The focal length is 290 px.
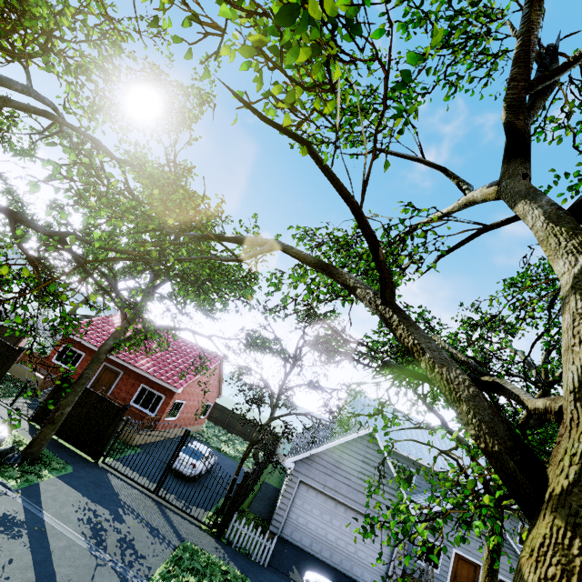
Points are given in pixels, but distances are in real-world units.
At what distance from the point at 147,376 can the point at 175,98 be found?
58.9 feet

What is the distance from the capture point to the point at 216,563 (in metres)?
10.5

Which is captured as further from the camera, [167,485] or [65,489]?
[167,485]

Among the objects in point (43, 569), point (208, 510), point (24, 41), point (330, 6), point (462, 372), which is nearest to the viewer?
point (330, 6)

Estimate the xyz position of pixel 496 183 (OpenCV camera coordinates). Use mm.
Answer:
(2805, -1468, 3963)

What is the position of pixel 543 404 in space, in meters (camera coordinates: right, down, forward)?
(2.03, 0.91, 2.34)

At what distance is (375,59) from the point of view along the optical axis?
8.32 ft

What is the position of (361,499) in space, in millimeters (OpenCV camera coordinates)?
(3393, 10046, 14008)

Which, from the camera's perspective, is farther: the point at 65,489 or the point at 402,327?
the point at 65,489

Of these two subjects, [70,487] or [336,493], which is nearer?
[70,487]

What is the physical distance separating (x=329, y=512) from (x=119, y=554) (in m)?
9.06

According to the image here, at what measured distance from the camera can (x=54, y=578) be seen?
7.25 metres

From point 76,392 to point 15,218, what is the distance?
8592 millimetres

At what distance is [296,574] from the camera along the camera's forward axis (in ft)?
39.4

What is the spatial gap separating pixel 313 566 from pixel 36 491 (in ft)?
36.8

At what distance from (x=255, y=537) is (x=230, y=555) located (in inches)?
44.0

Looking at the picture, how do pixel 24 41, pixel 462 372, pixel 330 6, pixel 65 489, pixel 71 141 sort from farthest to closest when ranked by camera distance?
pixel 71 141, pixel 65 489, pixel 24 41, pixel 462 372, pixel 330 6

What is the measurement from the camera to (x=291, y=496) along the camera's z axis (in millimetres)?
14172

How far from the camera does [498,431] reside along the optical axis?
6.83ft

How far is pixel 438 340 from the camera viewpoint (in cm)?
426

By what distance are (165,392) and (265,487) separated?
33.1 ft

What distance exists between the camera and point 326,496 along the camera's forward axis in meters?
14.2

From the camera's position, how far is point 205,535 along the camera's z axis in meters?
12.0
